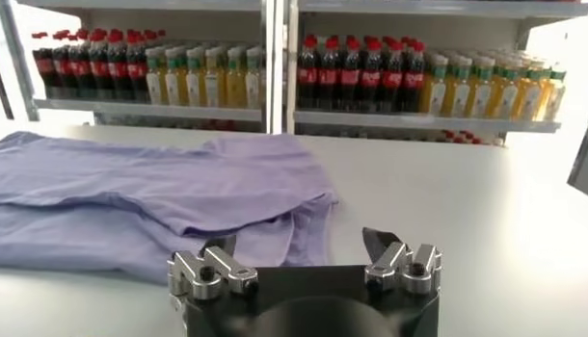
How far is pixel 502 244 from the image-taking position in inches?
12.61

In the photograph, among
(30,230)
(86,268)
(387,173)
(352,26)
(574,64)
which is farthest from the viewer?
(352,26)

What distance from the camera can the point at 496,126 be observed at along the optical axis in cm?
105.1

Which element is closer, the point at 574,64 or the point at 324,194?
the point at 324,194

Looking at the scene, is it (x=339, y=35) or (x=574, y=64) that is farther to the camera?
(x=339, y=35)

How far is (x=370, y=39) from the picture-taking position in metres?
1.18

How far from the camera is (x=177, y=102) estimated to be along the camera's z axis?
1.16 meters

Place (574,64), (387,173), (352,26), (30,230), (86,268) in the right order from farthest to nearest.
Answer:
(352,26)
(574,64)
(387,173)
(30,230)
(86,268)

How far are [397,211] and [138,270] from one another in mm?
276

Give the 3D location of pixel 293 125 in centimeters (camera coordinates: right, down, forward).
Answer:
(-0.2, -15.0, 112.1)

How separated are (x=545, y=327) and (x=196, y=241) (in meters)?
0.29

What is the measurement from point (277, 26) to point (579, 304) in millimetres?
899

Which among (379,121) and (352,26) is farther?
(352,26)

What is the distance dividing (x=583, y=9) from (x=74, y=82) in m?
1.69

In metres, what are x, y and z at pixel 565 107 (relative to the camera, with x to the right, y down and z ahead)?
(0.883, -0.199, 1.032)

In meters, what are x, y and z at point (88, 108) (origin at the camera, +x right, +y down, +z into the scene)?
(-0.770, -0.225, 1.187)

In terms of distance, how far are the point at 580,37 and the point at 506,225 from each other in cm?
109.6

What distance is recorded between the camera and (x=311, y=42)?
3.458ft

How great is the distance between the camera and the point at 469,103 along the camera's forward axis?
1.05 metres

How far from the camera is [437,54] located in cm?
109.2

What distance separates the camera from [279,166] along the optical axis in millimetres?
485

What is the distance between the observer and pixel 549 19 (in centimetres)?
111.0

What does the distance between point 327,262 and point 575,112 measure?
47.29 inches
